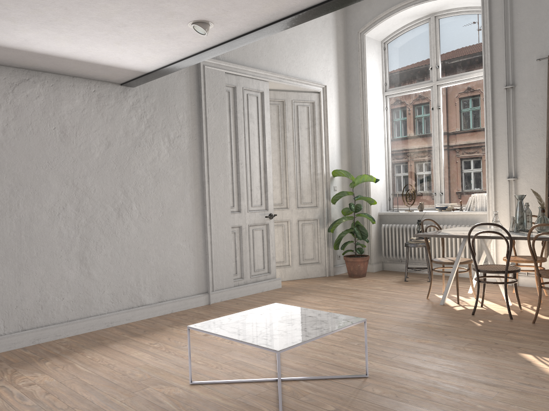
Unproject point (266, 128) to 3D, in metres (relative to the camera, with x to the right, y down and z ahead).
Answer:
(-0.11, -1.09, 6.41)

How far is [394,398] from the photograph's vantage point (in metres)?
2.83

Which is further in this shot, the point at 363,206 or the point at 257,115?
the point at 363,206

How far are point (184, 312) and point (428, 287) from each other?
10.2ft

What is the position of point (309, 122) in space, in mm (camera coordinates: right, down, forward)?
(529, -1310, 7167)

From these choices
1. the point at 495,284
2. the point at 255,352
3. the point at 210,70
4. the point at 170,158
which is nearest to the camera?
the point at 255,352

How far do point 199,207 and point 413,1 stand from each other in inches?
171

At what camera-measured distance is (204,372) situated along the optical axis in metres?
3.40

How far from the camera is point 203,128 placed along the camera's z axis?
5.57m

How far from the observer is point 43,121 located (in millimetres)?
4346

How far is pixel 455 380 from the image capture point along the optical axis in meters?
3.07

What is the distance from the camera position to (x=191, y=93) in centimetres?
552

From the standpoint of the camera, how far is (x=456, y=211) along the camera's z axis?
6759mm

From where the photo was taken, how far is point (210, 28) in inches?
134

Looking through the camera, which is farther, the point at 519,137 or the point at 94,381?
the point at 519,137

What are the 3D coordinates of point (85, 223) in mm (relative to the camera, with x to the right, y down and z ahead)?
(-1833, 140, 4612)

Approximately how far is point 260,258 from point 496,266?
2.87m

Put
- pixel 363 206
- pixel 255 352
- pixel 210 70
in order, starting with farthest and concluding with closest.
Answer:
pixel 363 206
pixel 210 70
pixel 255 352

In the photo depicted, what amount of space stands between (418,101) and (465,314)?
3842 millimetres

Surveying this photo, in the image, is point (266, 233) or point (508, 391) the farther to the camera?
point (266, 233)

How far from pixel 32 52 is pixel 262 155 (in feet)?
10.5

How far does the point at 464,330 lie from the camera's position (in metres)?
4.16

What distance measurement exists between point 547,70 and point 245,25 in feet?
13.7
